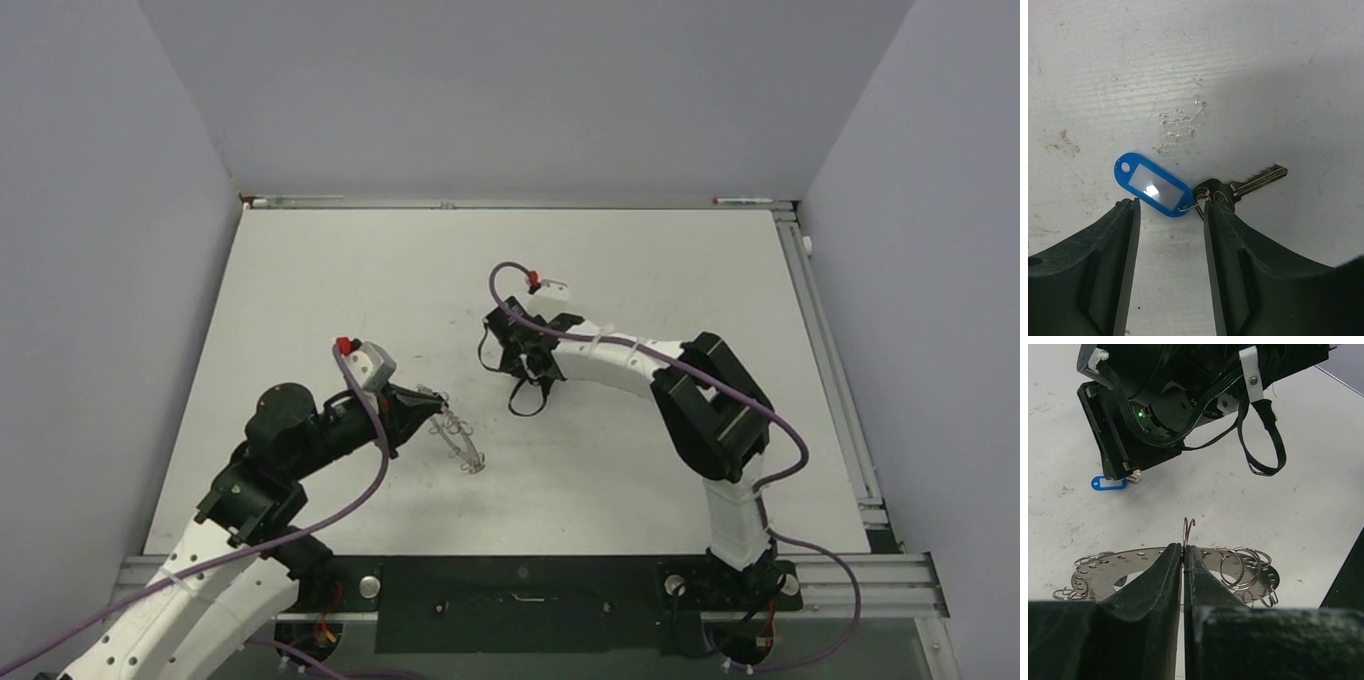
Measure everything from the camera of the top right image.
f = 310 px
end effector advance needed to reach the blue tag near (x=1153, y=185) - 21 millimeters
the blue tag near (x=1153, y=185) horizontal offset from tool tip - left 11 millimeters
